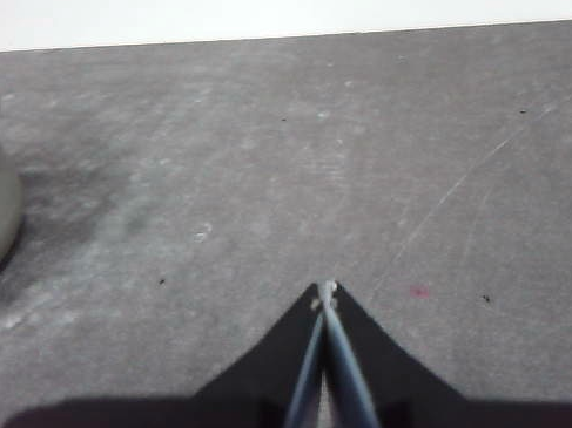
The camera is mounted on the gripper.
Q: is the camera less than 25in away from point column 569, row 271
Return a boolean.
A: True
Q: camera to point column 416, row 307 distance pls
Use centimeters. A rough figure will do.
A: 29cm
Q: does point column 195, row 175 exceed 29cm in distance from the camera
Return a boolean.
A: True
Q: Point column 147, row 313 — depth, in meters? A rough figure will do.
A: 0.32m
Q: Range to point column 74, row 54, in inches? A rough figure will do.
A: 32in
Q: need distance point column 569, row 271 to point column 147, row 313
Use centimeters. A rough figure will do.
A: 24cm
